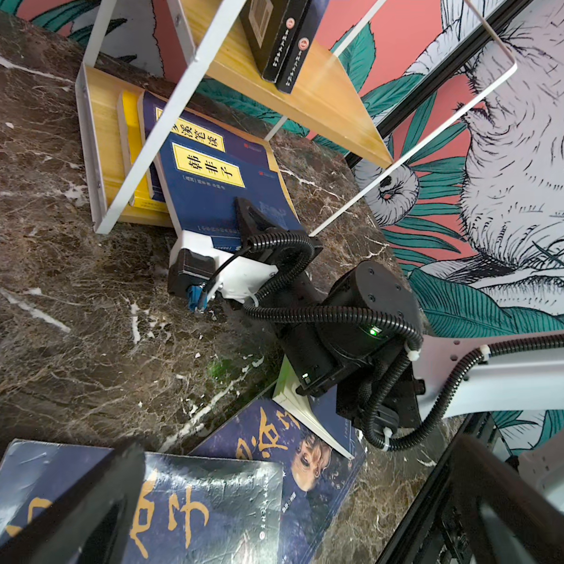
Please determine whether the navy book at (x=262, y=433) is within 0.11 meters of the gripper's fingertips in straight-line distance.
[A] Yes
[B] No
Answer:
B
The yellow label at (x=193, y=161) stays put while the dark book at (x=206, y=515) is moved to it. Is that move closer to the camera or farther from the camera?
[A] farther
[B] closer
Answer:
A
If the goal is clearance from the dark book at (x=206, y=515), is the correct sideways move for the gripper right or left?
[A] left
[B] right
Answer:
B
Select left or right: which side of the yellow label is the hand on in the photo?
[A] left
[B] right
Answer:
B
